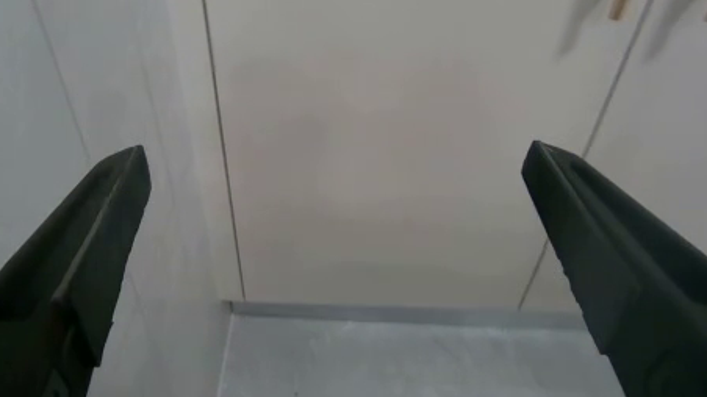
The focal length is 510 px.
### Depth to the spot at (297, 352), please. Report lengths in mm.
779 millimeters

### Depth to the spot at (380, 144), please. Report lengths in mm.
548 millimeters

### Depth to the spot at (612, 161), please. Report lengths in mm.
578 millimeters

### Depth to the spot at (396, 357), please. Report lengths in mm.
795 millimeters

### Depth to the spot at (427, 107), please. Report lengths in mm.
520 millimeters

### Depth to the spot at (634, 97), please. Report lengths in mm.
526 millimeters

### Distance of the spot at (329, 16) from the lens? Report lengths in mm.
444 millimeters

